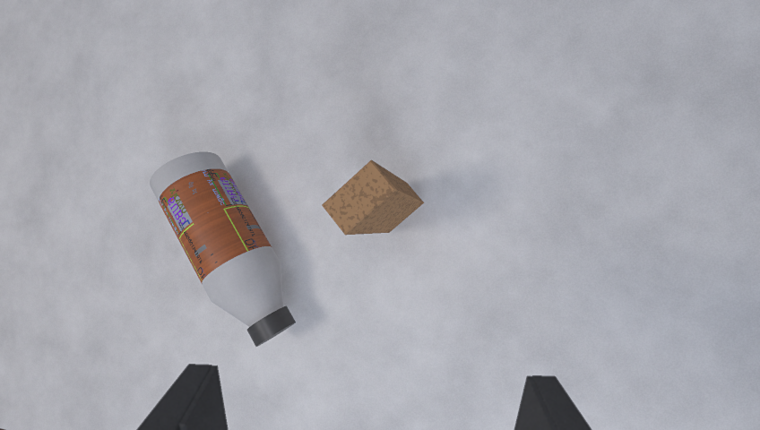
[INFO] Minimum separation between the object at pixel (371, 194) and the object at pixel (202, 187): 3 inches
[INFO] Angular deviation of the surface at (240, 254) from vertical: 47 deg
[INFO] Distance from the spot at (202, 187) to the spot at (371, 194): 6 inches
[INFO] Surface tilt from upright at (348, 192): 90 deg
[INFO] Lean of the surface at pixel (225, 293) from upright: 65 deg
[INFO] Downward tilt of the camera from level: 75 deg
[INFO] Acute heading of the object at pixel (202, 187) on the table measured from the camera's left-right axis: 57 deg
